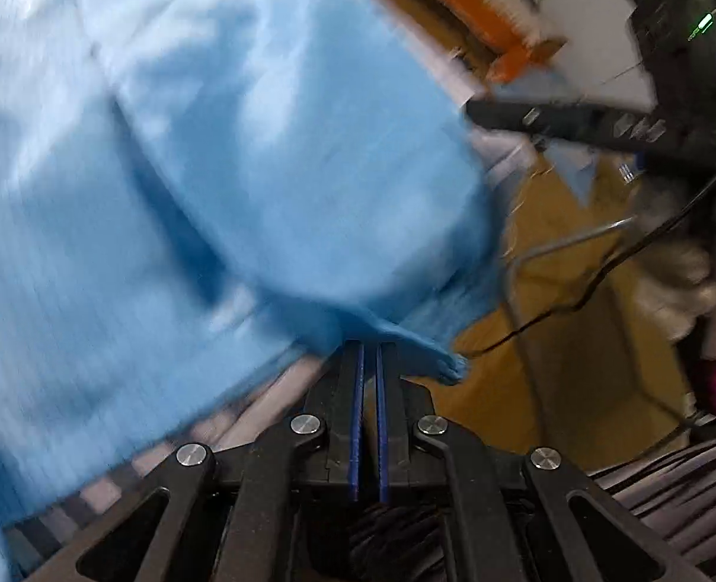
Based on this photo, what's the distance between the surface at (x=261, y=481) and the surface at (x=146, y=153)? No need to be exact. 5 in
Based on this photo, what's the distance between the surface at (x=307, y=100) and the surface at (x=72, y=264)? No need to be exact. 5 in
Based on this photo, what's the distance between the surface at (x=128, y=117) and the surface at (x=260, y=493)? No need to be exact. 5 in
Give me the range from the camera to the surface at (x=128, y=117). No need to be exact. 4 in
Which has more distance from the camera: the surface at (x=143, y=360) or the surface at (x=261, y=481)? The surface at (x=143, y=360)
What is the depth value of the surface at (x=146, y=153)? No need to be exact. 4 in
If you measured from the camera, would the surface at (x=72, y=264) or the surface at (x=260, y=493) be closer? The surface at (x=260, y=493)
